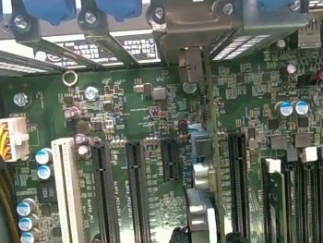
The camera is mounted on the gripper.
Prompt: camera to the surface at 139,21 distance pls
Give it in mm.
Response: 112 millimetres

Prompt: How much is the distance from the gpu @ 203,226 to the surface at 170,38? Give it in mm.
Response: 67 millimetres

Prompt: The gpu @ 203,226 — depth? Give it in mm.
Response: 131 millimetres

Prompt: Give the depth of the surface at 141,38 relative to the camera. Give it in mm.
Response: 132 millimetres

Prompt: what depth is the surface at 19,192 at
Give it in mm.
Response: 225 millimetres

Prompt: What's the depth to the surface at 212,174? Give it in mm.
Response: 156 millimetres

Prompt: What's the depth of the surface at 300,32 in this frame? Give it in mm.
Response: 199 millimetres

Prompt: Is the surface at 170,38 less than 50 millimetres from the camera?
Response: Nope

